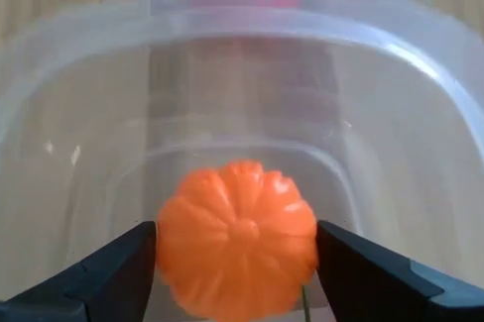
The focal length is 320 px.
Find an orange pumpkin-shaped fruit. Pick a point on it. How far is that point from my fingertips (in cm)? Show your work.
Where the fingertips would meet: at (238, 235), depth ≈ 10.9 cm
Orange pumpkin-shaped fruit: at (237, 243), depth ≈ 9.2 cm
Forward = object depth - fingertip depth = 9.2 - 10.9 = -1.7 cm
Right of the fingertips ≈ -0.2 cm
Down from the fingertips ≈ -0.1 cm
Distance = sqrt(forward^2 + right^2 + down^2) = sqrt((-1.7)^2 + (-0.2)^2 + (-0.1)^2) = 1.7 cm
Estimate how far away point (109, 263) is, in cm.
7.4
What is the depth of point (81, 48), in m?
0.150
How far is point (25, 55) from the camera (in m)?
0.150
